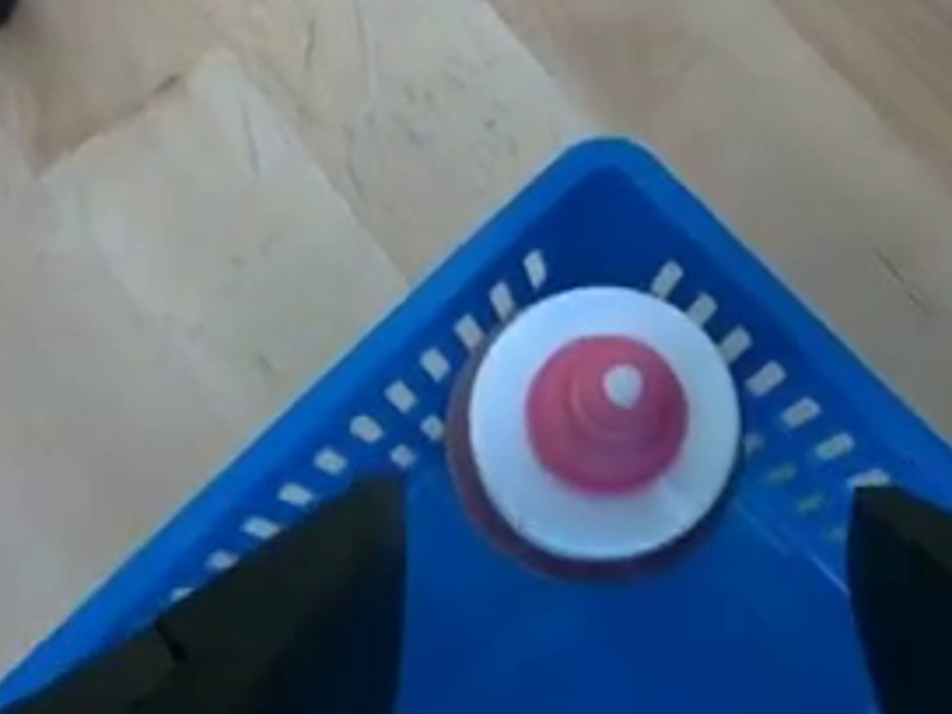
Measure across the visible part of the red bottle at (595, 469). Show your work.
Physical span ≈ 2.8 cm
Endpoints: (595, 288), (595, 575)
Span in pixels = 575 - 288 = 287 px
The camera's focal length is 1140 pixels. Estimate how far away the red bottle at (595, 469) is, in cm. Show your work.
Depth = focal length * physical span / span in pixels = 1140 * 2.8 / 287 = 11.1 cm
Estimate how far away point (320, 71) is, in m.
0.222
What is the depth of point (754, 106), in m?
0.220
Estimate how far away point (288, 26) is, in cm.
22.3
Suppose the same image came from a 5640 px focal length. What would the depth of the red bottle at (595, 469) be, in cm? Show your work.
Depth = focal length * physical span / span in pixels = 5640 * 2.8 / 287 = 55.0 cm
